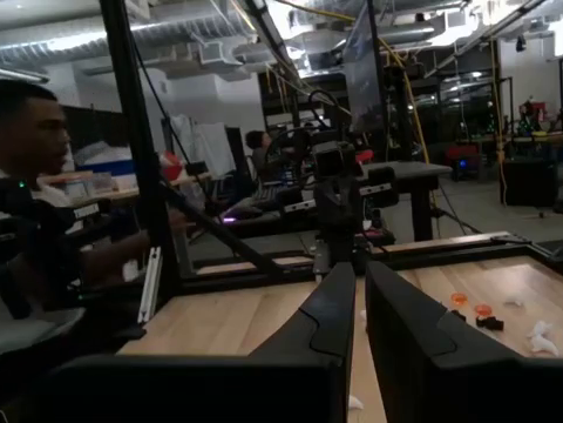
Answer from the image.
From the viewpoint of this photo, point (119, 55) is 27.8 inches away.
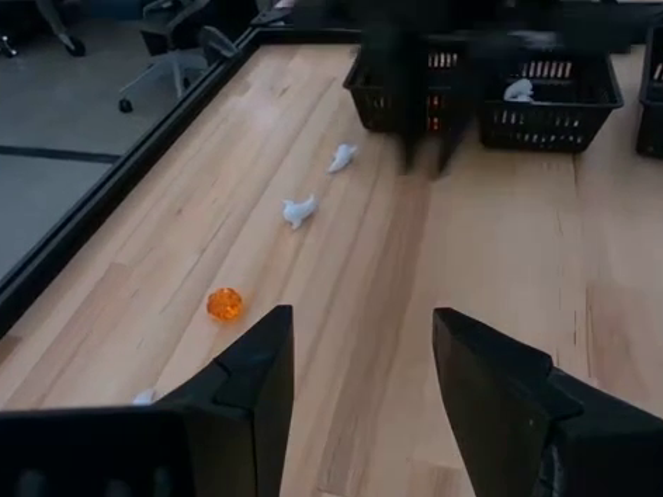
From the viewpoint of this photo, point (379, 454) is 9.3 inches away.
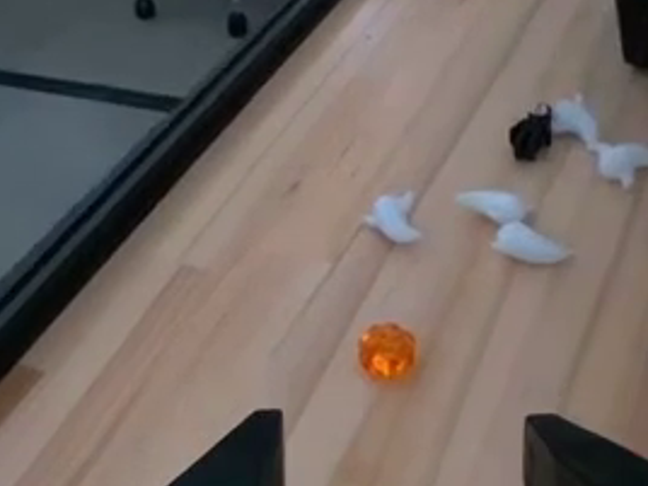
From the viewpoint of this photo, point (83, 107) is 89.0 inches away.
